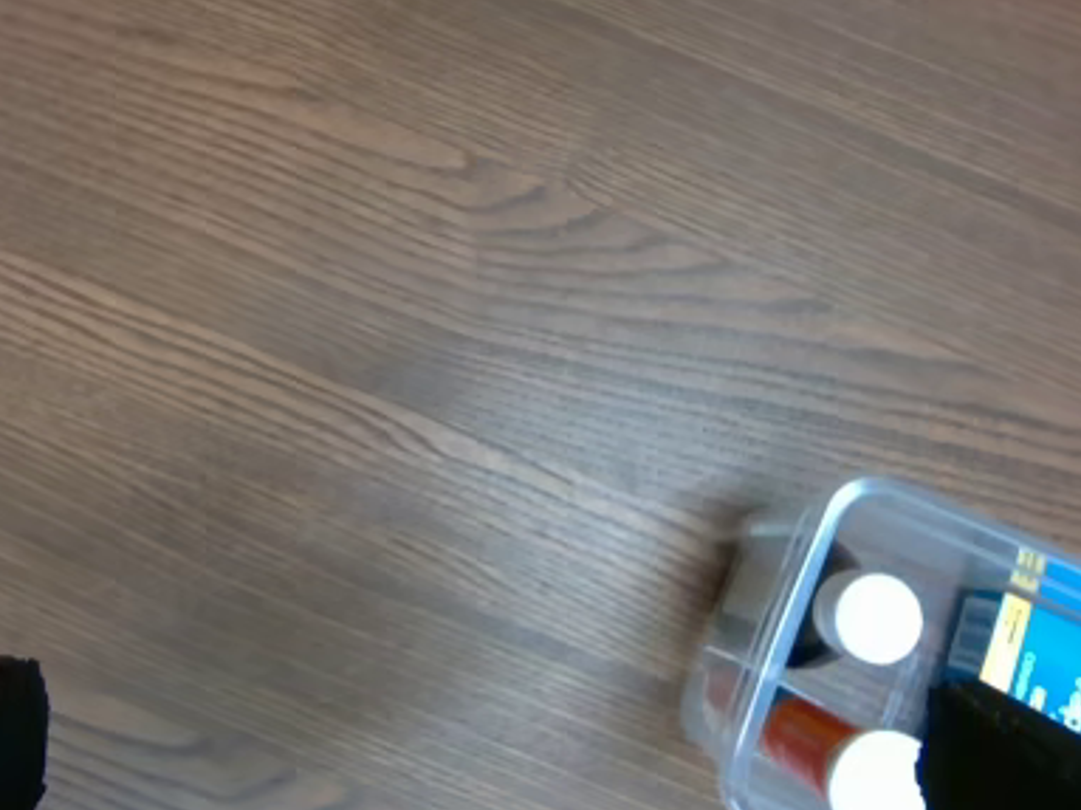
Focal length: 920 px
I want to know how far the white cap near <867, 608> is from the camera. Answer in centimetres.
30.2 cm
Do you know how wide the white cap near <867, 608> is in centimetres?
3.4 cm
